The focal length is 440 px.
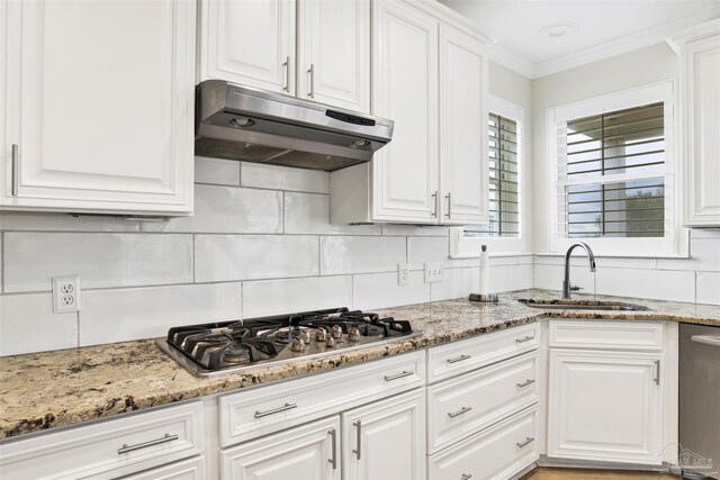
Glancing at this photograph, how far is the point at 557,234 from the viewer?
337cm

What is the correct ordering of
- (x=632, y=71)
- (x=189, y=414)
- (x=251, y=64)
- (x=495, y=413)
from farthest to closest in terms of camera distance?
(x=632, y=71) > (x=495, y=413) > (x=251, y=64) > (x=189, y=414)

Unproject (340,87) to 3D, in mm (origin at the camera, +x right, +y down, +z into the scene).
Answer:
(-82, -637, 1837)

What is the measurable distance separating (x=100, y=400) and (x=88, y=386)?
14 centimetres

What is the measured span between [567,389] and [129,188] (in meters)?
2.30

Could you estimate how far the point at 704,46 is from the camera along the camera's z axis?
241cm

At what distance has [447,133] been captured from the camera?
2.28 meters

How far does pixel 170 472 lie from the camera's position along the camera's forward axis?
1.12 metres

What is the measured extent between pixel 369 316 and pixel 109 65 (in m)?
1.30

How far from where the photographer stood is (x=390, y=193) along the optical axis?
2029mm

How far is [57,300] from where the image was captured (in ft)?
4.84

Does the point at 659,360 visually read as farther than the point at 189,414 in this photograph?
Yes

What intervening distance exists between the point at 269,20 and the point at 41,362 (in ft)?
4.49

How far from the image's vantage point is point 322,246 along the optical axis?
215cm

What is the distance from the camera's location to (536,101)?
3.47m

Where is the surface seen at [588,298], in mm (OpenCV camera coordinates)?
(1537, 393, 2965)

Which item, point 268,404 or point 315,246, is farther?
point 315,246

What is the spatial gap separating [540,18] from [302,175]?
185 centimetres

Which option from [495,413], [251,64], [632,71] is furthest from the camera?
[632,71]

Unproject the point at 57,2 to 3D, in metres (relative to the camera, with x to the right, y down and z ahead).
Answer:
(-0.84, -0.66, 1.22)

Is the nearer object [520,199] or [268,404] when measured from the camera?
[268,404]

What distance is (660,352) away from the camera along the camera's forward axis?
228cm

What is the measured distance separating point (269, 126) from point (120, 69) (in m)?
0.48
